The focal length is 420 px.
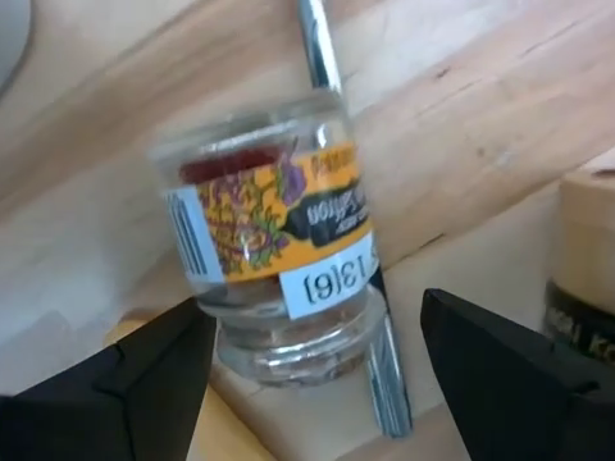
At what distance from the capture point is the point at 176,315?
0.285 ft

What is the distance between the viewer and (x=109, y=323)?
0.12 meters

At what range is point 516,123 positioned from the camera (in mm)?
108

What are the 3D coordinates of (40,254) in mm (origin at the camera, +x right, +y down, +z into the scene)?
(-74, 7, 110)

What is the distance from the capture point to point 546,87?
10.6 cm

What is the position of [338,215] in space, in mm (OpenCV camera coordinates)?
(5, -3, 74)

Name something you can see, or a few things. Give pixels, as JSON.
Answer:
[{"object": "small glass spice jar", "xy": [268, 243]}]

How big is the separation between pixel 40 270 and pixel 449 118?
117 mm

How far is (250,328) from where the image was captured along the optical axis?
76 mm

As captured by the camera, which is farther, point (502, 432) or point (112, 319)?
point (112, 319)

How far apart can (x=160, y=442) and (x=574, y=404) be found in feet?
0.21

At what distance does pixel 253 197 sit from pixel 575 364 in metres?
0.06

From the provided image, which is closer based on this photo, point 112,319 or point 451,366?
point 451,366

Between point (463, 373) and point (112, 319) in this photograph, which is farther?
point (112, 319)

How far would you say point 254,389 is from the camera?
0.404 feet

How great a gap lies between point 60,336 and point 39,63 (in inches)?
2.94

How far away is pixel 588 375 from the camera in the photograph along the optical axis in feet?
0.21

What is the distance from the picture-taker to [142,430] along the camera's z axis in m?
0.06
